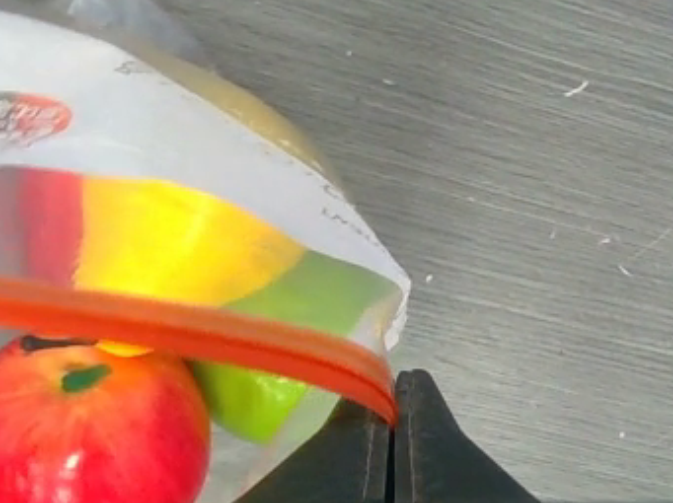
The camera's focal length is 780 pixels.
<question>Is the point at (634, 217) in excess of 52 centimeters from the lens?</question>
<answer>No</answer>
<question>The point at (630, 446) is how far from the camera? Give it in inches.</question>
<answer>14.5 inches</answer>
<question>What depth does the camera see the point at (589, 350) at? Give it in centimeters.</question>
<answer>36.5 centimeters</answer>
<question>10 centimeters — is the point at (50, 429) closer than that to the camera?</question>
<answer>No</answer>
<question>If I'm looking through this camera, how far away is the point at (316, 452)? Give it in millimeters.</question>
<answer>99 millimeters</answer>
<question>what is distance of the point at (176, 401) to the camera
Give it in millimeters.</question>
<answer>242 millimeters</answer>
